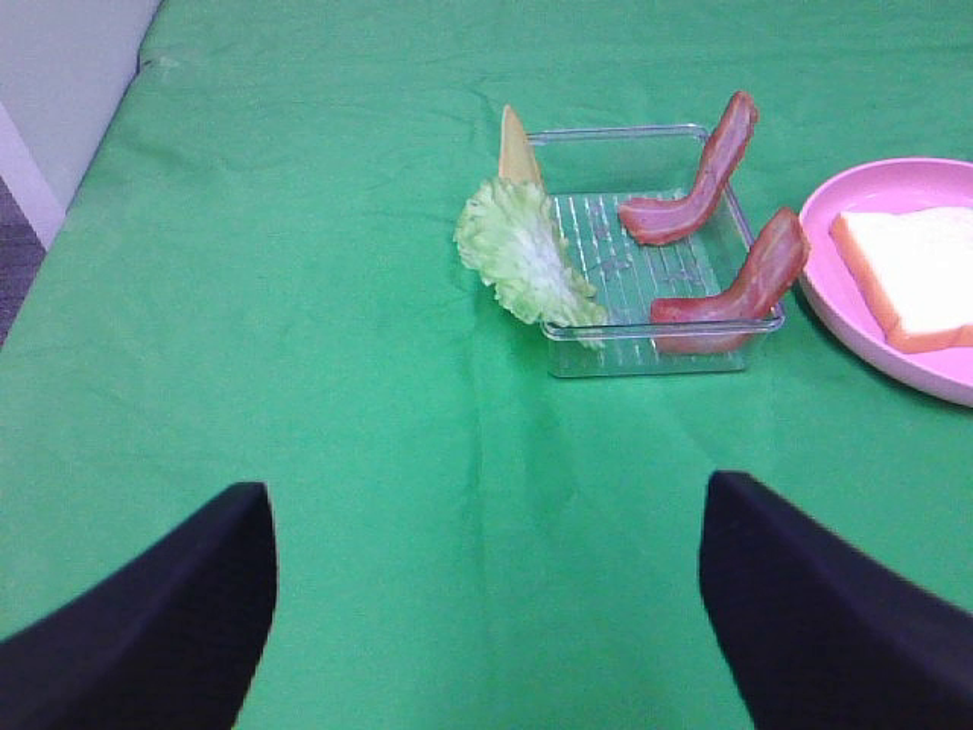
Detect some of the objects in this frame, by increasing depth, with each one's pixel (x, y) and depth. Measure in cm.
green lettuce leaf: [508, 231], 43.9 cm
bread slice: [912, 271], 46.9 cm
bread slice: [517, 163], 48.4 cm
pink plate: [893, 184], 53.5 cm

